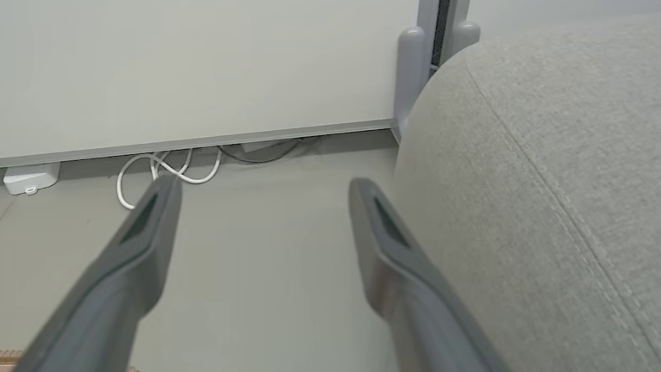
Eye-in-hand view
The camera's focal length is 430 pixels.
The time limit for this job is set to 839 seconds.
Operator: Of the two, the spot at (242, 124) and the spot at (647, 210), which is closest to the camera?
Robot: The spot at (647, 210).
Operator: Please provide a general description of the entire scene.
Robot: Two grey gripper fingers extend into the view above a plain, light grey floor. A rounded object covered in grey fabric occupies the right side, and a white panel stretches across the background. Cables and a small white object are visible near the lower edge of the panel.
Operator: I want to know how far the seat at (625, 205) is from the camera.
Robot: 0.216 meters.
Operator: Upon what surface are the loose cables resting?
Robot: A light grey floor.
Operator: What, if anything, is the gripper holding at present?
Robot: Nothing; it is empty.
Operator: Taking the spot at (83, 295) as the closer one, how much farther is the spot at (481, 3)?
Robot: 0.569 meters.
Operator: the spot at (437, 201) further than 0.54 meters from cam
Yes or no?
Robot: No.
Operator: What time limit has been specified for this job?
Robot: The specified time limit is 839 seconds.
